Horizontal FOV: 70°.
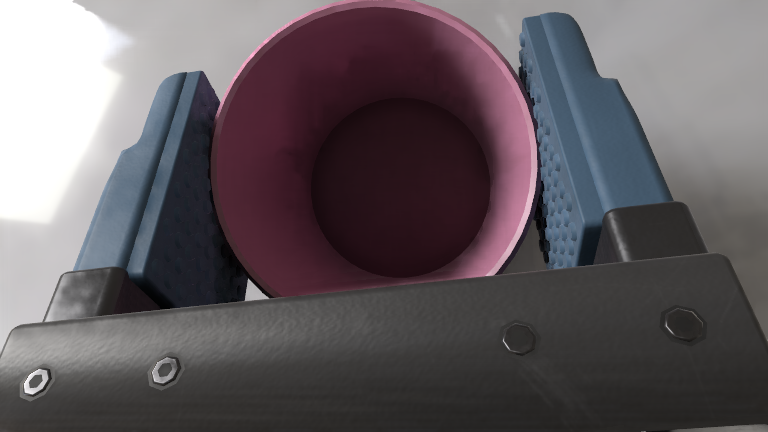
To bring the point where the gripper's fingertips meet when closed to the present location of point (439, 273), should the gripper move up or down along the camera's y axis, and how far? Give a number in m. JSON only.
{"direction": "down", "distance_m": 0.041}

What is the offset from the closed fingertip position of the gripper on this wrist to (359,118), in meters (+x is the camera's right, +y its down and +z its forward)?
(-0.005, -0.006, 0.043)

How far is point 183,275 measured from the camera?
0.327 ft

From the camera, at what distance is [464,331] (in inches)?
2.53

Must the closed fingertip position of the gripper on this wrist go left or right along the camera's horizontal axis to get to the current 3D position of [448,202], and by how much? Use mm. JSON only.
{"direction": "right", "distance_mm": 22}

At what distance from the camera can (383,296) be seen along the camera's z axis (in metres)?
0.069

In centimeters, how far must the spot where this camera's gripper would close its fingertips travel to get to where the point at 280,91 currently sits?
2.3

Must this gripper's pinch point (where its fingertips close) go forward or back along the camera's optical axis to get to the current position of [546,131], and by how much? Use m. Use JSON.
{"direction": "back", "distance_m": 0.034}

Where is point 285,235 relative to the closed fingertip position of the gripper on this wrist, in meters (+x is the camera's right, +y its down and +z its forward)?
(-0.023, 0.030, 0.012)

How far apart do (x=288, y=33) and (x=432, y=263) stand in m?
0.083

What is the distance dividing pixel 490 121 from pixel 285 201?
0.193ft

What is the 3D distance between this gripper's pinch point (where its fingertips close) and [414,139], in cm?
4.2

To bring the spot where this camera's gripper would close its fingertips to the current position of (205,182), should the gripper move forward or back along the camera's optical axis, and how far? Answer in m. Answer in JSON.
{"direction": "back", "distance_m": 0.017}

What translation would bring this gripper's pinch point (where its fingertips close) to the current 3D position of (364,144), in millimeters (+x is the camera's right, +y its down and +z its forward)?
(-4, 3, 42)

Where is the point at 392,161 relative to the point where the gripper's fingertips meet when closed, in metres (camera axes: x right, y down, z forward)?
(0.005, 0.008, 0.041)

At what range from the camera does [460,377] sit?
0.061 metres

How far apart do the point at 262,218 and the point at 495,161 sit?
0.213 feet

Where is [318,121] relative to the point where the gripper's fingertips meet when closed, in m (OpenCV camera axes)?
(-0.017, -0.003, 0.031)

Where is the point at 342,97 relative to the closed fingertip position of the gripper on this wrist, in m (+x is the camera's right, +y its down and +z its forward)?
(-0.009, -0.009, 0.028)

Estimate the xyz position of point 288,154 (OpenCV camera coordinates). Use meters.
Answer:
(-0.026, -0.017, 0.151)
